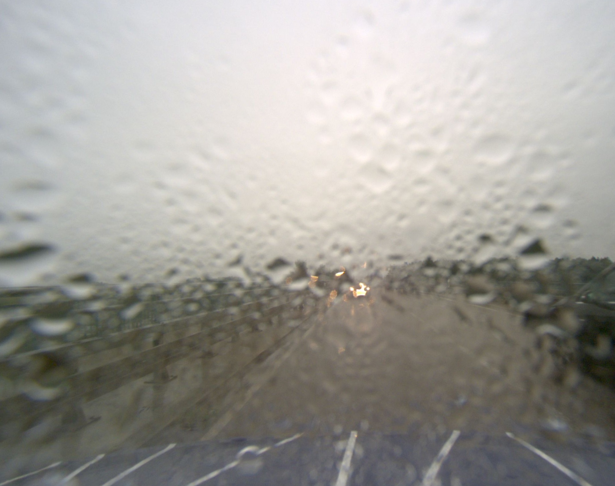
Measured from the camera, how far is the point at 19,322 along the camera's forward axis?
559 centimetres

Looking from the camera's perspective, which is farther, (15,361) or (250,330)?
(250,330)

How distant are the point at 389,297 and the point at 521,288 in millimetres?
9626

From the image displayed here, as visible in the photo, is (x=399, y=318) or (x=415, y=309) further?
(x=415, y=309)

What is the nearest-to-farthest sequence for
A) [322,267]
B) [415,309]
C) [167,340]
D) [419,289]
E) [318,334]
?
[167,340], [318,334], [415,309], [419,289], [322,267]

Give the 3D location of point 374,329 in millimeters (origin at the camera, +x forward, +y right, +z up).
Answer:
(8510, 1994, -2534)

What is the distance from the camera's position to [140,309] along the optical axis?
817 cm

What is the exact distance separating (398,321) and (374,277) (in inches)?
2155

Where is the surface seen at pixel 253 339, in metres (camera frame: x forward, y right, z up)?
(8.14, -1.39, -2.56)

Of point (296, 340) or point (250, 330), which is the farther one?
point (296, 340)

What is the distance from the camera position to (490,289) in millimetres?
16414

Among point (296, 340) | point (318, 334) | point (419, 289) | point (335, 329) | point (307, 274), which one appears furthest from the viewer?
point (307, 274)

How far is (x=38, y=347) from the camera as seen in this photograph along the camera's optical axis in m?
5.78

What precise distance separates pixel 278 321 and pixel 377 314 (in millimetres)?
3875

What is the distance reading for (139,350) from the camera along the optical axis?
4211mm

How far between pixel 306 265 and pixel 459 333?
53.1 m

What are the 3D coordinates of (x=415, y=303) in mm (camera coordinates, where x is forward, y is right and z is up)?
(15316, 5822, -3203)

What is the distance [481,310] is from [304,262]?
4958 centimetres

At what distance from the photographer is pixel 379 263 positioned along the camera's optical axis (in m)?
63.4

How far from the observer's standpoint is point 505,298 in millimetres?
12927

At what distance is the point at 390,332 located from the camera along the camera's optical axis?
8.02m

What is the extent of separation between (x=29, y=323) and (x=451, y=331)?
8.76m

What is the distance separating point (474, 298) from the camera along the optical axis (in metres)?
16.3
